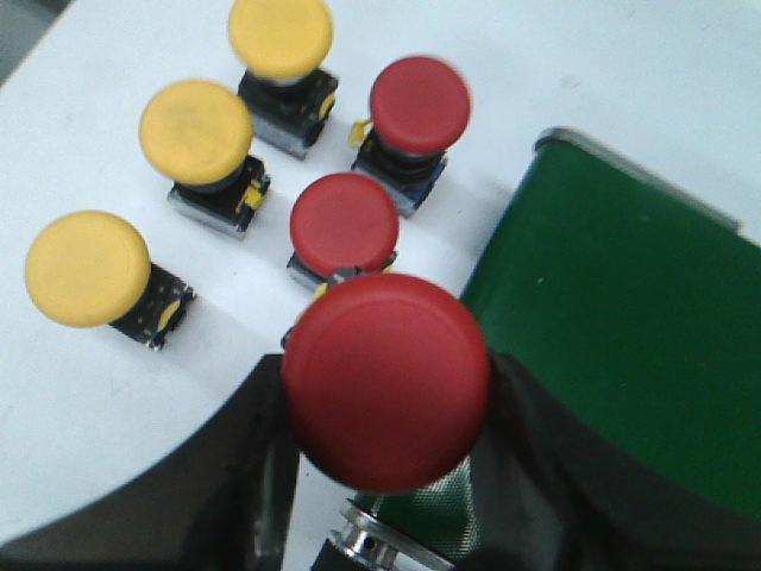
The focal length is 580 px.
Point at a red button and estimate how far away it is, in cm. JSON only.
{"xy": [387, 378], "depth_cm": 10.7}
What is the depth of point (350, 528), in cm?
18.9
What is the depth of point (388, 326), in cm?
10.8
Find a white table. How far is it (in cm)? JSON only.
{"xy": [96, 394], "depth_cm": 25.3}
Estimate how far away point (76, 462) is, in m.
0.25
